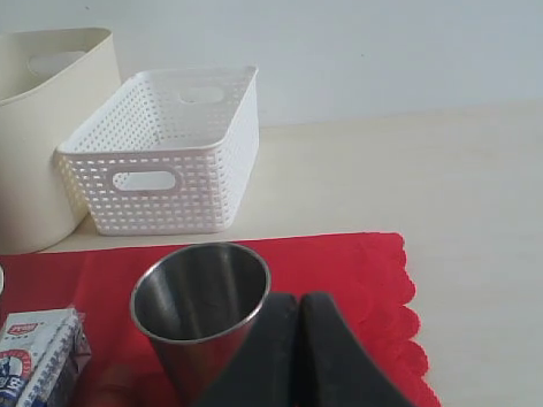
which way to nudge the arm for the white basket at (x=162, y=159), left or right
Left, that's it.

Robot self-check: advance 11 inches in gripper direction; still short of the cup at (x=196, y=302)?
No.

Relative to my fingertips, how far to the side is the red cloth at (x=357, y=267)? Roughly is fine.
2 inches right or so.

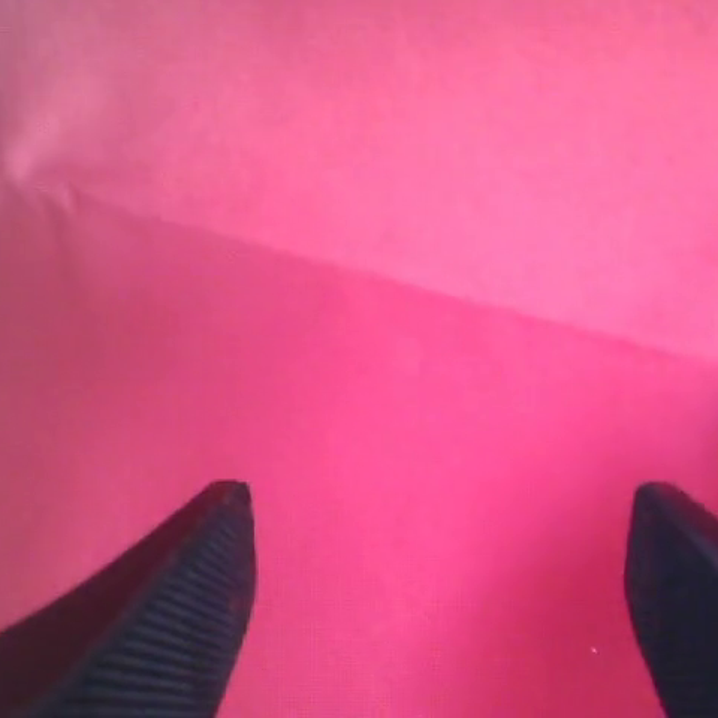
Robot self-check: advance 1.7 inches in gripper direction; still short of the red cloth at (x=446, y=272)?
Yes.

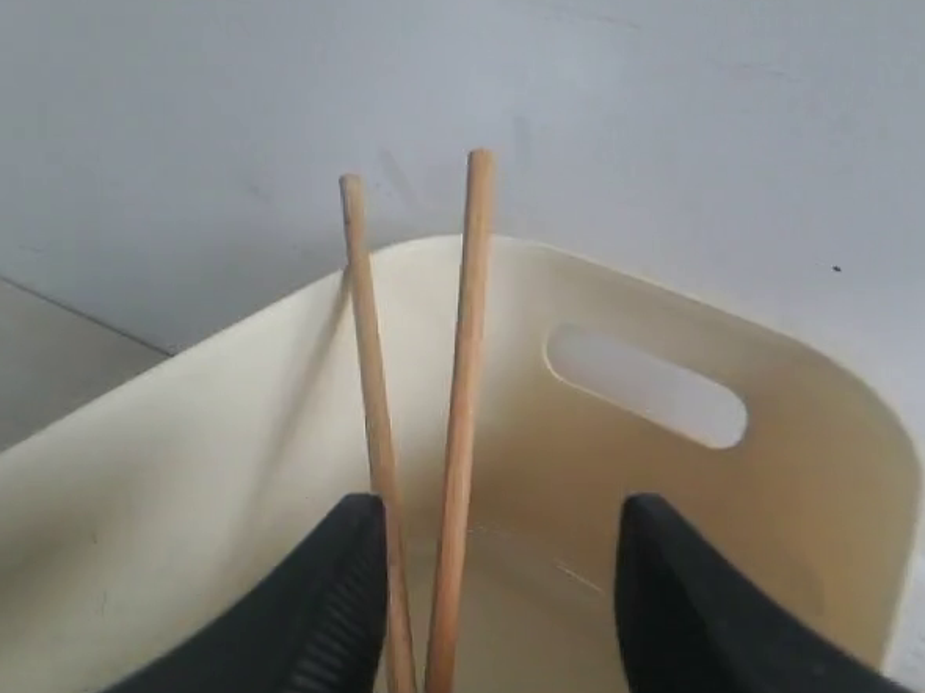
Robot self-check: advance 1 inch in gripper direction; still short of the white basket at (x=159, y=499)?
Yes.

